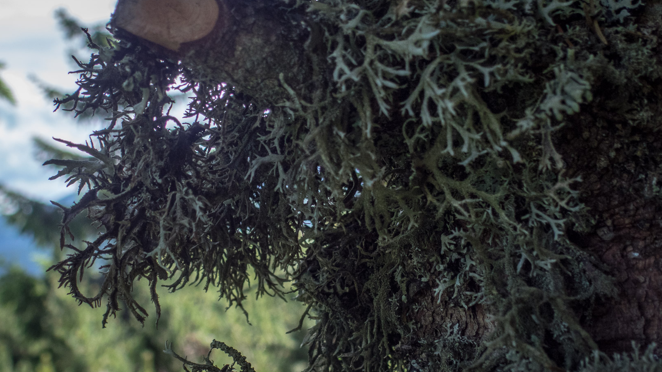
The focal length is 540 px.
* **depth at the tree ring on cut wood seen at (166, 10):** 156 millimeters
